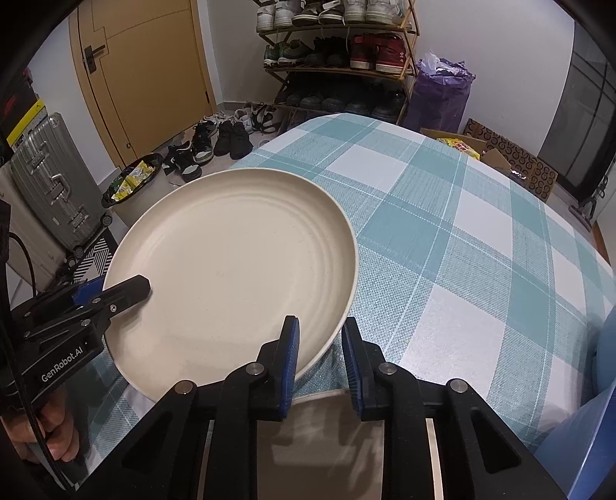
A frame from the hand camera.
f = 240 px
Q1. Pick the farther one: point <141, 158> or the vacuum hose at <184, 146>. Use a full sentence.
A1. This photo doesn't show any vacuum hose.

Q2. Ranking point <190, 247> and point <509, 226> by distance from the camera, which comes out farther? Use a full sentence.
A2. Given point <190, 247> and point <509, 226>, the farther one from the lens is point <509, 226>.

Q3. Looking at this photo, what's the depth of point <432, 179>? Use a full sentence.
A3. Point <432, 179> sits 9.6 inches from the camera.

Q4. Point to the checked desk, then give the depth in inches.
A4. <442, 215>, 8.4 inches

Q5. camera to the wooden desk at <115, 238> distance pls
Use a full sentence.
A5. There isn't a wooden desk in this view.

